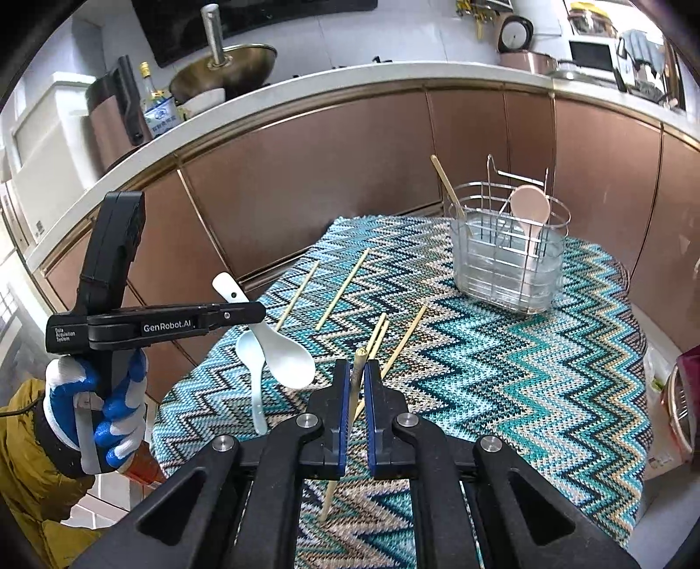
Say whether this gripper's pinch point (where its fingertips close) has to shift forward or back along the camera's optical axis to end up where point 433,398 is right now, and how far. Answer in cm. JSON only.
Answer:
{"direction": "forward", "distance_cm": 11.8}

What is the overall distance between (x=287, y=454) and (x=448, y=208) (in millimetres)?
750

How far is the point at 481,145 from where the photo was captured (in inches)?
23.94

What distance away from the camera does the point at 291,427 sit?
7.3 cm

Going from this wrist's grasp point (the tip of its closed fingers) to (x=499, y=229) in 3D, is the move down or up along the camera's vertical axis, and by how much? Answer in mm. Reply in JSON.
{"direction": "up", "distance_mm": 113}

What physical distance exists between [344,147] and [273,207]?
0.198m

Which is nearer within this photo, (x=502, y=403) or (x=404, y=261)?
(x=502, y=403)

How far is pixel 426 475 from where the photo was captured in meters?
0.055

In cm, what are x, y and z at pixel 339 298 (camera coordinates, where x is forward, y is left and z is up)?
(39.9, 2.5, 0.0)

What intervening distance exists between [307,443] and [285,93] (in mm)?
553

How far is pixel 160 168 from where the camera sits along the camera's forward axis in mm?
380

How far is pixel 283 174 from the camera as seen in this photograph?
498 millimetres

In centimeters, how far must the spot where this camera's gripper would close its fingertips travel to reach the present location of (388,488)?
14.4

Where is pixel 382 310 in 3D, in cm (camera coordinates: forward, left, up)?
(35.7, -3.4, -1.7)

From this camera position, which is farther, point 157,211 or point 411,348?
point 157,211

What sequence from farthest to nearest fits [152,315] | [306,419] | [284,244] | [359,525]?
[284,244] > [359,525] > [152,315] > [306,419]

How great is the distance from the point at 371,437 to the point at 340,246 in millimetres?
462

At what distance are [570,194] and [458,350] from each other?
3.118 ft

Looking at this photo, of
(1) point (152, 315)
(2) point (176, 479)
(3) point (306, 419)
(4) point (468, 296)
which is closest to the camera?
(2) point (176, 479)

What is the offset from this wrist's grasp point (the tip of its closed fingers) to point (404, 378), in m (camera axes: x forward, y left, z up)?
(0.145, -0.050, -0.049)

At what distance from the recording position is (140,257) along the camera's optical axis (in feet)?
1.493

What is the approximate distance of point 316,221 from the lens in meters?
0.589

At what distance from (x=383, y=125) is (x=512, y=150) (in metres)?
0.462

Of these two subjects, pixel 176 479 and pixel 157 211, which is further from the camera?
pixel 157 211

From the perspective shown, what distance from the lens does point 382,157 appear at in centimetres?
55.0

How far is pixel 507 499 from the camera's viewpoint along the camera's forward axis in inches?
1.70

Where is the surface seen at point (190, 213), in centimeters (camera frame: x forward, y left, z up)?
(46.0, 34.3, 17.4)
